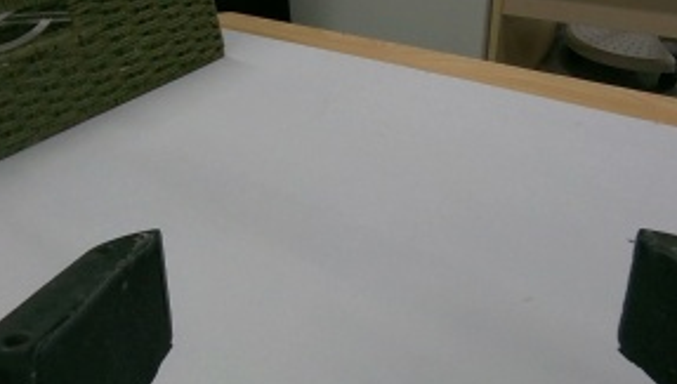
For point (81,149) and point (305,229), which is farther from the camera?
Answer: Point (81,149).
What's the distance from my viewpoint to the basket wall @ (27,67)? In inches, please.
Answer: I'd estimate 16.4 inches.
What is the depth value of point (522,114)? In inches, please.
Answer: Somewhere near 16.2 inches.
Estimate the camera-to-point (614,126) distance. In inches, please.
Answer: About 15.2 inches from the camera.
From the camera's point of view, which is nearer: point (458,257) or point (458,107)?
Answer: Looks like point (458,257).
